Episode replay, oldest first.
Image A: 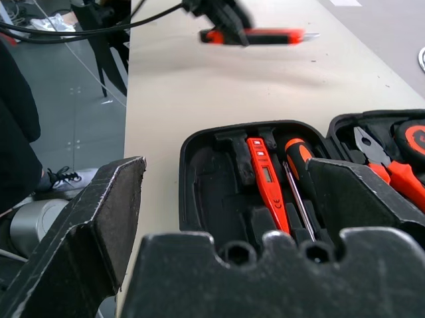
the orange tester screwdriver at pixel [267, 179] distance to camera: 23.1 cm
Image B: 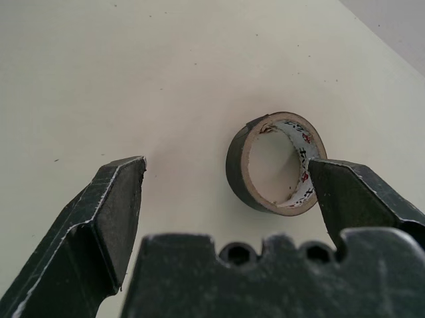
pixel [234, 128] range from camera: 13.3 cm
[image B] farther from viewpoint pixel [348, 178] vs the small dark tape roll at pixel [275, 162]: The small dark tape roll at pixel [275, 162]
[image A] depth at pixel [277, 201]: 21.7 cm
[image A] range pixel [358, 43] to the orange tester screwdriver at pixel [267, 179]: 35.6 cm
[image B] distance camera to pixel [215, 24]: 13.6 cm
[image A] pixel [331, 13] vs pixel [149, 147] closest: Pixel [149, 147]
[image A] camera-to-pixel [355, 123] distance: 27.5 cm
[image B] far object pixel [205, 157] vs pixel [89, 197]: Pixel [205, 157]
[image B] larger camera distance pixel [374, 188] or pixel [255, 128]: Pixel [255, 128]
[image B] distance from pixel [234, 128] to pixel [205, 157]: 2.2 cm
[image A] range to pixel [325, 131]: 29.7 cm
